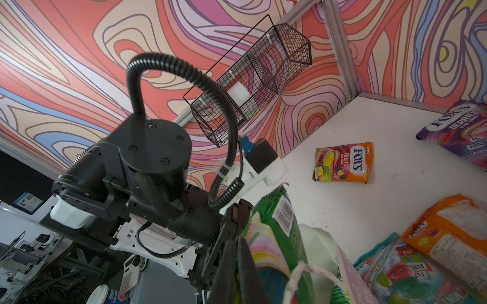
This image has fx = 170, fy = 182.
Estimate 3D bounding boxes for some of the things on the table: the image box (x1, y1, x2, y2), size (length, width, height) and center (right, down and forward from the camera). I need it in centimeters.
1. orange candy bag: [312, 142, 373, 183], [14.1, 12.2, 3.4], [29.6, 3.1, 52.9] cm

